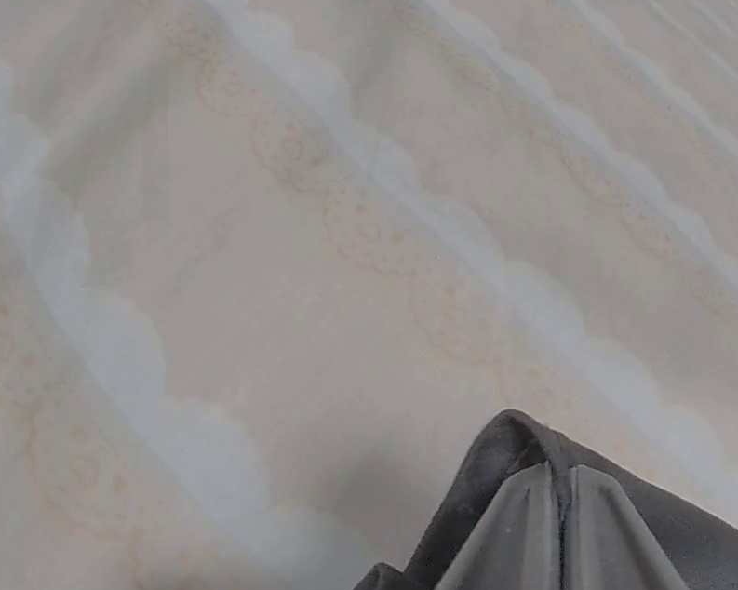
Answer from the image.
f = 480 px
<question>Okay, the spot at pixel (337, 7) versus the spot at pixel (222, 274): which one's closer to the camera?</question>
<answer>spot at pixel (222, 274)</answer>
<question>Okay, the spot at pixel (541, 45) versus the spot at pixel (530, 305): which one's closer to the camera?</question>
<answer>spot at pixel (530, 305)</answer>
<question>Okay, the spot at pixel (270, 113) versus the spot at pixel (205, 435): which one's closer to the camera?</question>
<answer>spot at pixel (205, 435)</answer>
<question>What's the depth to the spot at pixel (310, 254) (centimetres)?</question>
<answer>11.5</answer>
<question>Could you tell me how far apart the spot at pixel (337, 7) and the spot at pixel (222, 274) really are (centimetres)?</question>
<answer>10.3</answer>
